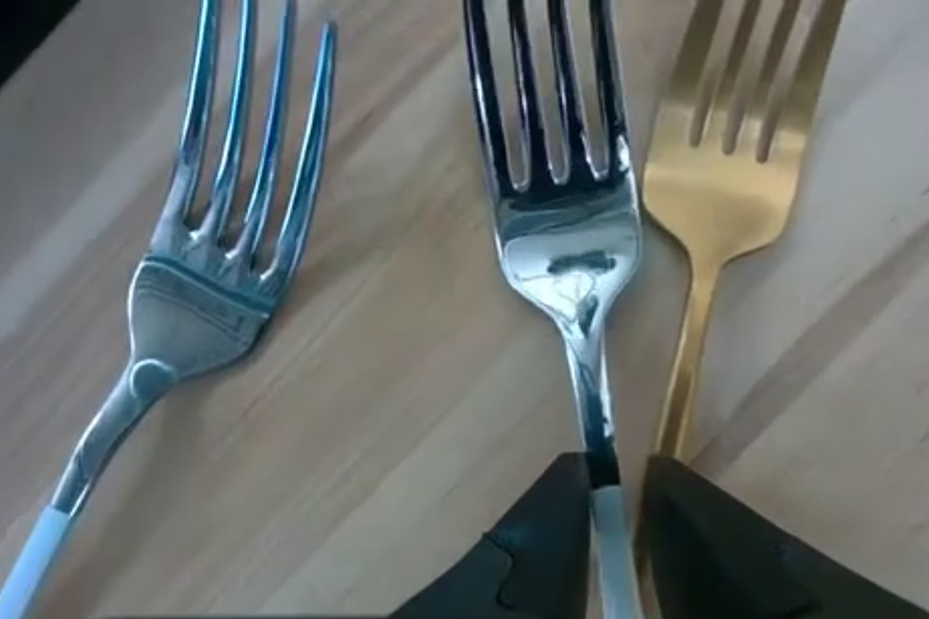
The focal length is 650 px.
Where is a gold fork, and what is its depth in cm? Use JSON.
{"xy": [736, 117], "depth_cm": 9.9}
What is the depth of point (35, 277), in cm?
10.4
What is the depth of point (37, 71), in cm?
10.1
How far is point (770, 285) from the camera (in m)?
0.10
